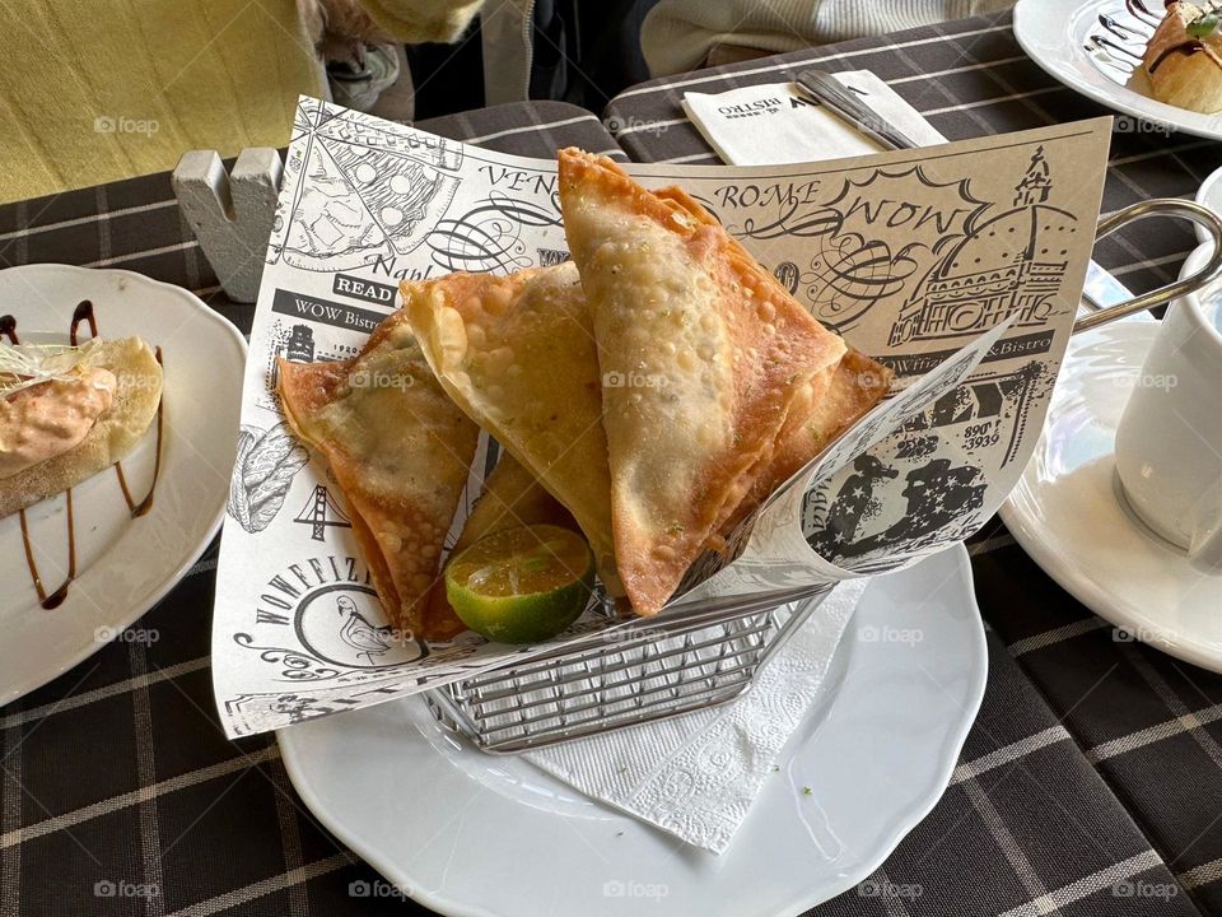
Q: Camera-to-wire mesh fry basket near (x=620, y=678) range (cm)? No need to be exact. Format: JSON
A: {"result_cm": 29}
